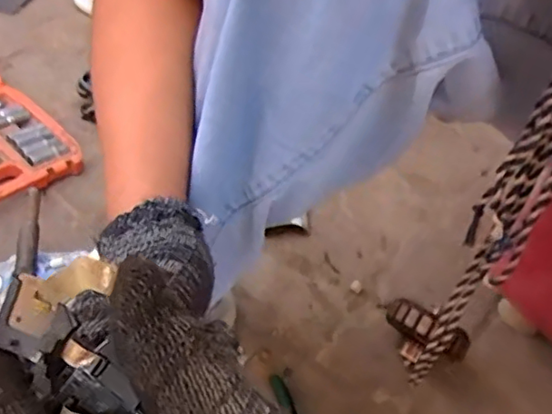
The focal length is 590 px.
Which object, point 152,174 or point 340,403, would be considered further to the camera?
point 340,403

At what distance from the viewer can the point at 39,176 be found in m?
0.66

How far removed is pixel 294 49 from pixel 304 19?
0.01 meters

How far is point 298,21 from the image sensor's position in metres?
0.27

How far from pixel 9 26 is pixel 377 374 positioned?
0.78 metres

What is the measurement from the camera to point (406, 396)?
1.915ft

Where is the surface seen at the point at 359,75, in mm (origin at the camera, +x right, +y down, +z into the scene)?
(40, -63, 290)

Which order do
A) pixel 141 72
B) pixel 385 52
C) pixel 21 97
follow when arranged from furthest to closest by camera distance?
pixel 21 97 → pixel 141 72 → pixel 385 52

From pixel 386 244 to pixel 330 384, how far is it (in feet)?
0.76

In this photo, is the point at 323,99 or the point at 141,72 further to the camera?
the point at 141,72

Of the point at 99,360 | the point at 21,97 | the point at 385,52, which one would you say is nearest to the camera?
the point at 99,360

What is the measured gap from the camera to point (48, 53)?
901 mm

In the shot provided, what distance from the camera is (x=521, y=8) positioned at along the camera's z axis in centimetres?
27.4

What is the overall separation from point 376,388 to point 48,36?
0.73 metres

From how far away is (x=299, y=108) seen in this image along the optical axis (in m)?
0.30

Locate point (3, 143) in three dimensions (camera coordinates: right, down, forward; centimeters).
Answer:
(-33.3, -7.7, 68.8)

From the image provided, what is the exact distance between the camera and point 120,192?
295 mm

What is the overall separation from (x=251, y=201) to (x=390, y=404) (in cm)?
30.8

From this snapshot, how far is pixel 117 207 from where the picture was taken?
0.29 m

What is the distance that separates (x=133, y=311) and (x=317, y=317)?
0.50 m

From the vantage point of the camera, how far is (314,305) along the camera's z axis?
652 millimetres

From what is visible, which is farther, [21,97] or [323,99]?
[21,97]

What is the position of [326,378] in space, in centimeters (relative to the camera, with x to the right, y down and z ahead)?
(4.7, 16.3, 57.9)
